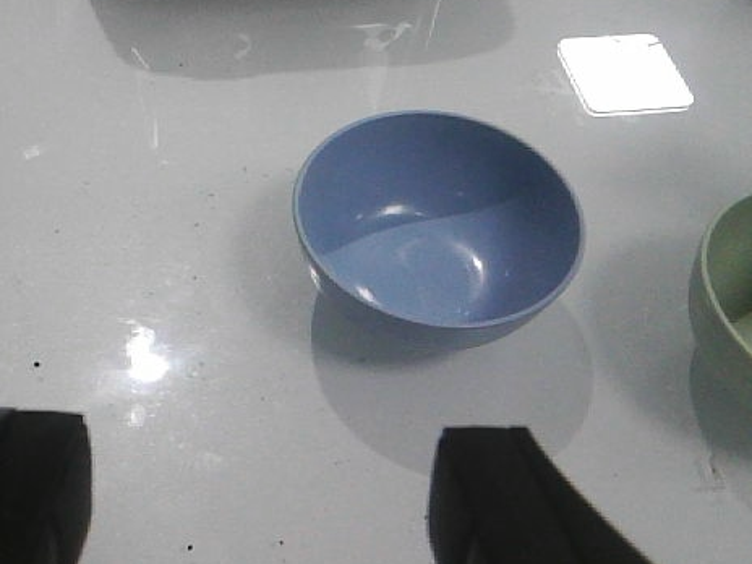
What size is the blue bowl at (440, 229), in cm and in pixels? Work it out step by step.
Actual size ≈ 13.3 cm
Edges: (298, 176), (570, 278)
Size in pixels = √((570 - 298)² + (278 - 176)²) = 290 px
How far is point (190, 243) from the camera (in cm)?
42.6
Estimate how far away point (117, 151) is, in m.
0.468
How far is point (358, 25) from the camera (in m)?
0.542
